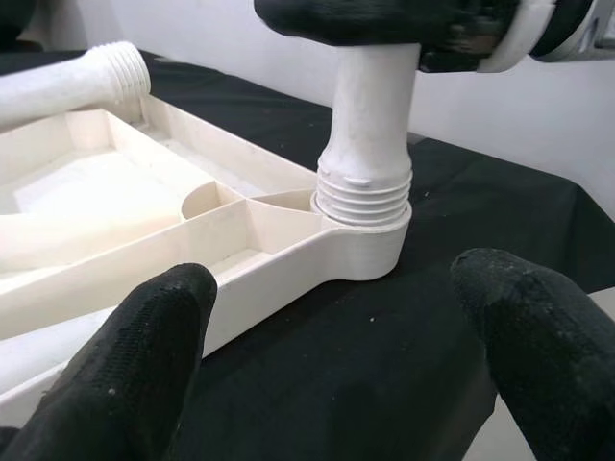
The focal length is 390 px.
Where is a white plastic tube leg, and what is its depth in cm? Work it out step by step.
Position in the image: (111, 74)
Endpoints: (65, 61), (76, 107)
Size in pixels = sqrt((76 - 65)^2 + (107 - 61)^2) = 47 px
Actual size ≈ 4.1 cm
Distance from the camera = focal length * actual size / size in pixels = 390 * 4.1 / 47 = 34.0 cm
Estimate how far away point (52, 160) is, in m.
0.357
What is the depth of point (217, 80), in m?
0.616
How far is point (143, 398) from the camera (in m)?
0.063
